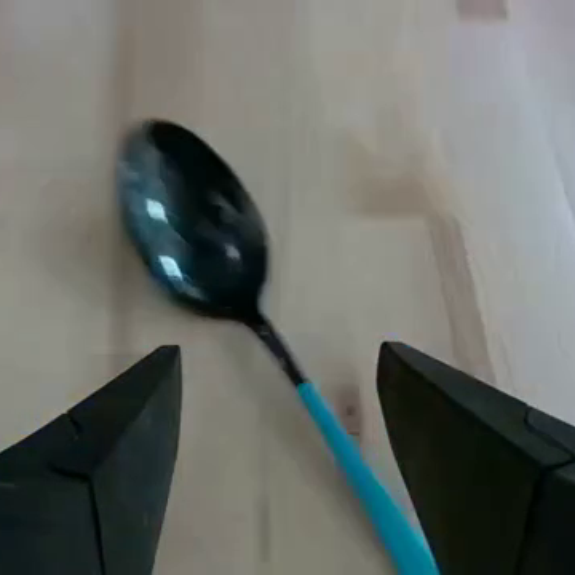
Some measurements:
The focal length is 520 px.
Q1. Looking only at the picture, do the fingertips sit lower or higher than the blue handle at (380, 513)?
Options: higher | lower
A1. higher

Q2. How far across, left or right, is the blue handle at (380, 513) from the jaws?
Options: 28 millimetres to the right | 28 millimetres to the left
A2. 28 millimetres to the right

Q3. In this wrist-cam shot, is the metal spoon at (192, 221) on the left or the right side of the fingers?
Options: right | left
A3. left

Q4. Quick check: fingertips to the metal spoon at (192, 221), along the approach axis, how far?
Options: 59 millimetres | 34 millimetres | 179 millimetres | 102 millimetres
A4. 59 millimetres

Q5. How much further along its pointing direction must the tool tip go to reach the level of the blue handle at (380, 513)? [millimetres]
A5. 18 millimetres.

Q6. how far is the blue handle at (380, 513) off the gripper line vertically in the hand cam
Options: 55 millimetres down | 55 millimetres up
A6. 55 millimetres down

